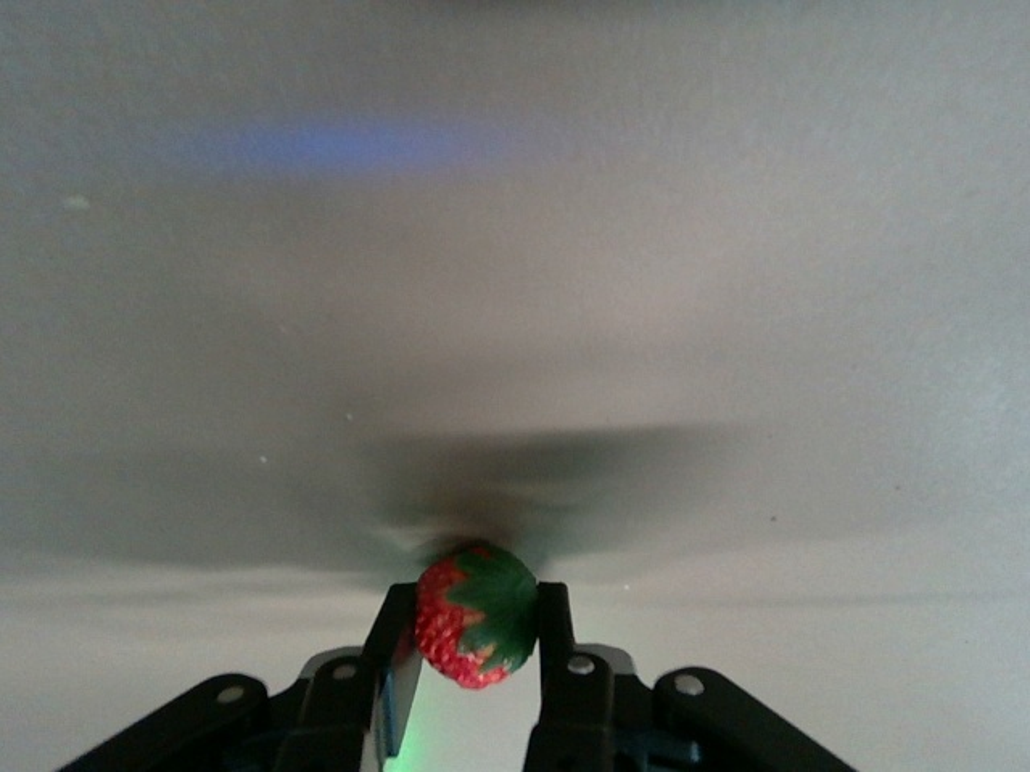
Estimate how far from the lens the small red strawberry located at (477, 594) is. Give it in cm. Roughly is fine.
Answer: Close to 14 cm.
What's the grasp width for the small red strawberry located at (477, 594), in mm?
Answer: The small red strawberry located at (477, 594): about 27 mm.
